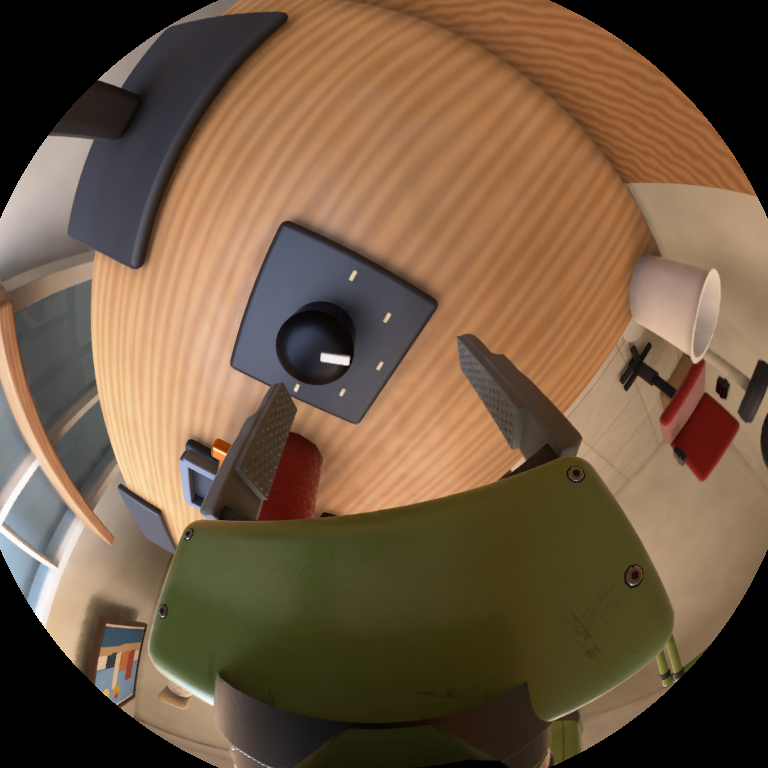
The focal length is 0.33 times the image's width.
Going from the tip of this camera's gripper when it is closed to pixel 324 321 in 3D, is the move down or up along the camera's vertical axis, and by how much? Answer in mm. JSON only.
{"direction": "up", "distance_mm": 32}

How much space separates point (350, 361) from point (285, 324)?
0.05 metres

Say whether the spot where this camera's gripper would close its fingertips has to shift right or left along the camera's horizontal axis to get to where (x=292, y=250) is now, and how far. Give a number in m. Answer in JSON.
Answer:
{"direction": "left", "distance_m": 0.055}

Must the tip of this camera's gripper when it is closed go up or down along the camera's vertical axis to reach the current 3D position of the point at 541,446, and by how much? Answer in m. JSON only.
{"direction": "down", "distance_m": 0.025}

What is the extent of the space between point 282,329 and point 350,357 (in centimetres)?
4.7

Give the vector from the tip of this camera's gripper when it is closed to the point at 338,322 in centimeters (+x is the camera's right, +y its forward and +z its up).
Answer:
(-2.0, 0.0, 3.2)

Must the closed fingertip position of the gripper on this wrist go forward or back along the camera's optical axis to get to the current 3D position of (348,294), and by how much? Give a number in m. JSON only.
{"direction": "forward", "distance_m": 0.019}

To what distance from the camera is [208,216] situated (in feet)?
0.43

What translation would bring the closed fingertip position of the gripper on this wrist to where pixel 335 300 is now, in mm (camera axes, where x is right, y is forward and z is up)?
(-26, 21, 53)

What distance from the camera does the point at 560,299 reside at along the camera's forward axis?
18.2 cm

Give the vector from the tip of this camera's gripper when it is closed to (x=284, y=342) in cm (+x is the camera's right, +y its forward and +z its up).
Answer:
(-5.4, 0.0, 2.1)

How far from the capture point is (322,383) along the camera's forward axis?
0.540 feet

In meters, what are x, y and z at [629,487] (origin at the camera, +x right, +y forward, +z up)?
(3.156, 1.933, -1.331)

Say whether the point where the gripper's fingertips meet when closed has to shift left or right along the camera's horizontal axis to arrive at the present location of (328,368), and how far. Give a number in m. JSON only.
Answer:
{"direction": "left", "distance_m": 0.027}

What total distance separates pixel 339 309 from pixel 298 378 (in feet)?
0.18

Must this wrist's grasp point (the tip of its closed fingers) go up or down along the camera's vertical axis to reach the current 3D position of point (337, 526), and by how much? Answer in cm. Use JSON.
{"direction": "down", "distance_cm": 3.4}

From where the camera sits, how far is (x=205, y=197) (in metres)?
0.12

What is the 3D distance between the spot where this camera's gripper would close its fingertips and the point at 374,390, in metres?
0.06

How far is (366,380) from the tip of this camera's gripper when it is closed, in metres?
0.06

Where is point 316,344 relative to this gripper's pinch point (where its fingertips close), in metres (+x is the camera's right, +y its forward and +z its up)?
(-0.033, 0.001, 0.019)
